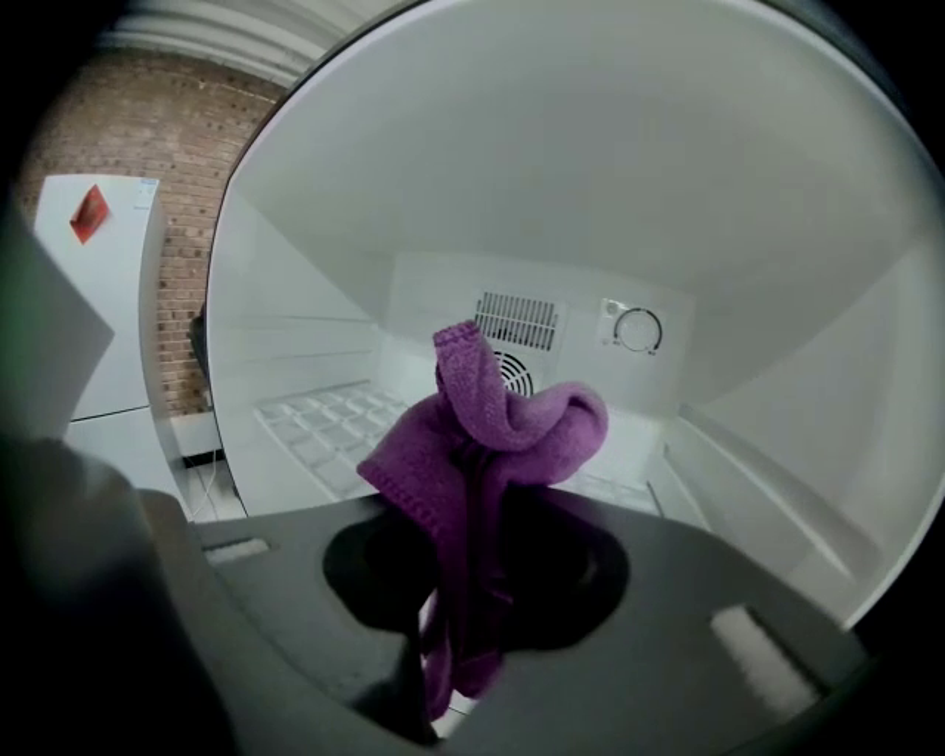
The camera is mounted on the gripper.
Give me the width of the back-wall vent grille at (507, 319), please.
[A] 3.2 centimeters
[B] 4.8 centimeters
[B]
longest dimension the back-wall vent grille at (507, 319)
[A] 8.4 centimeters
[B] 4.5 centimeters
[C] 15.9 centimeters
[A]
